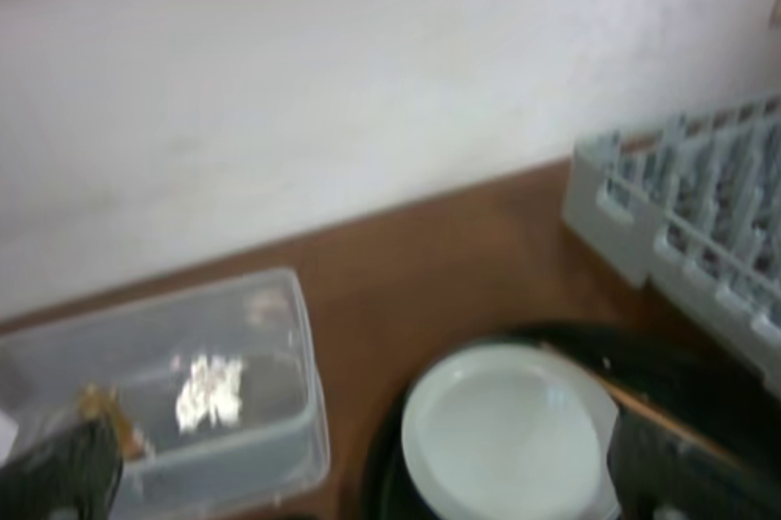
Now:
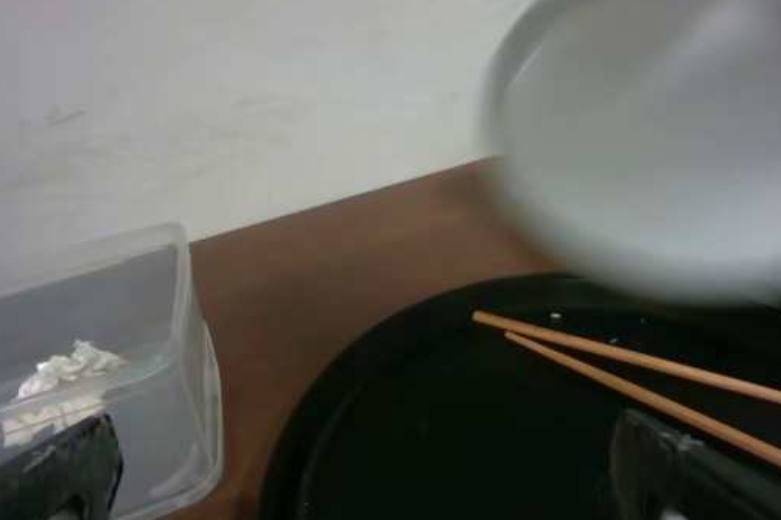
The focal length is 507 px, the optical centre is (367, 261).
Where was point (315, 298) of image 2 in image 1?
[388, 312]
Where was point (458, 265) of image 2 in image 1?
[508, 291]
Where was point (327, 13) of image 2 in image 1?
[410, 43]
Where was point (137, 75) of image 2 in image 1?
[243, 105]
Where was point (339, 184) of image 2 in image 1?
[408, 188]
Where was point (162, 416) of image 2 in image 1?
[299, 441]
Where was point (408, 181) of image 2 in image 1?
[470, 184]
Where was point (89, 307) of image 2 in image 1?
[221, 321]
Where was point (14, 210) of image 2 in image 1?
[144, 215]
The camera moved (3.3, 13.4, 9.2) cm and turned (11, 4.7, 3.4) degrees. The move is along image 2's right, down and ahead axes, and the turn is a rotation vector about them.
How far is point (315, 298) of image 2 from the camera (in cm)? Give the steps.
Match in image 1: (388, 312)
Lens distortion: small
Without the rotation = (388, 312) rotated by (-11, -4.7, -3.4) degrees = (352, 413)
Parallax in y = 413 − 298 = 115 px
Pixels from centre = 413 − 261 = 152 px
Depth = (focal length × move down − pixels from centre × move ahead) ÷ parallax = (507 × 13.4 − 152 × 9.2) ÷ 115 = (6793.8 − 1398.4) ÷ 115 = 5395.4 ÷ 115 = 46.9 cm
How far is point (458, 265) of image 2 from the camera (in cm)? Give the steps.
Match in image 1: (508, 291)
Lens distortion: small
Without the rotation = (508, 291) rotated by (-11, -4.7, -3.4) degrees = (472, 382)
Parallax in y = 382 − 265 = 117 px
Pixels from centre = 382 − 261 = 121 px
Depth = (focal length × move down − pixels from centre × move ahead) ÷ parallax = (507 × 13.4 − 121 × 9.2) ÷ 117 = (6793.8 − 1113.2) ÷ 117 = 5680.6 ÷ 117 = 48.6 cm
